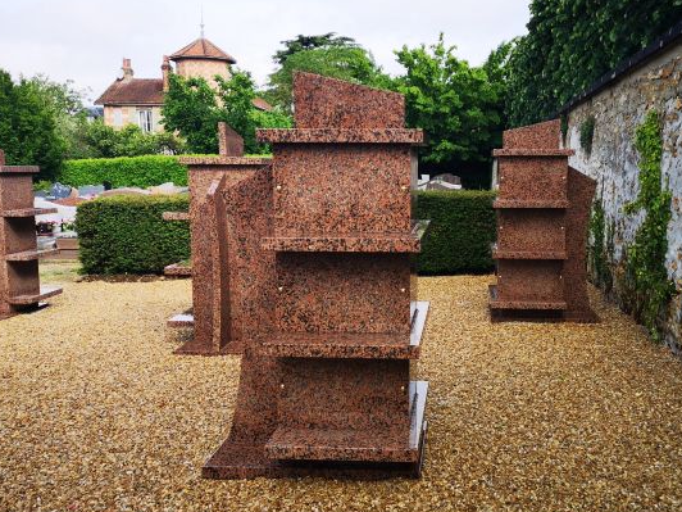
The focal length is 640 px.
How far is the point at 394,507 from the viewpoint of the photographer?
3.56 meters

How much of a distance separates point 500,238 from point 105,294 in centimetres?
685

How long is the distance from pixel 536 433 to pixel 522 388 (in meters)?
1.08

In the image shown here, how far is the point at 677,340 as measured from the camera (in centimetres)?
652

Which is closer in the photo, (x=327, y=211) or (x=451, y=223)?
(x=327, y=211)

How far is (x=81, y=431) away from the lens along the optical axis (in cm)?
488

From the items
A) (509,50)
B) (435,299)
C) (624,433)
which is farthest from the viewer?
(509,50)

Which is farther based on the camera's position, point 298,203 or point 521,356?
point 521,356

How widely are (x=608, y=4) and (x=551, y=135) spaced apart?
11.5 feet

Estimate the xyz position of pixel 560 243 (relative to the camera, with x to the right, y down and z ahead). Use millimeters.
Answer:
(2883, -168, 8330)

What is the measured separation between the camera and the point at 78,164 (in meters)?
36.0

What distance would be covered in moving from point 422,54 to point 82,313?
17.9 metres

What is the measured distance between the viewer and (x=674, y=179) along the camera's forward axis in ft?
22.2

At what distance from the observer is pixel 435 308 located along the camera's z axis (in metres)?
9.39

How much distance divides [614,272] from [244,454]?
23.1 ft

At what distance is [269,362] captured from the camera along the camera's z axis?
4.07 m

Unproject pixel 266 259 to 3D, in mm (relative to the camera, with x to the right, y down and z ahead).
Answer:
(-463, 24, 3937)

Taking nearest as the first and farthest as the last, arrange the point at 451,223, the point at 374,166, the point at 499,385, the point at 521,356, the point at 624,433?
the point at 374,166, the point at 624,433, the point at 499,385, the point at 521,356, the point at 451,223

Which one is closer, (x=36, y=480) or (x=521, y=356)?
(x=36, y=480)

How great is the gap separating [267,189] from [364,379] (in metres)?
1.31

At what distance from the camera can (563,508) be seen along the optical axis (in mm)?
3513

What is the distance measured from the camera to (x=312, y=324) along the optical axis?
12.8ft

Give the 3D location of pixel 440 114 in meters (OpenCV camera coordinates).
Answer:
(3.61, -5.13, 23.18)
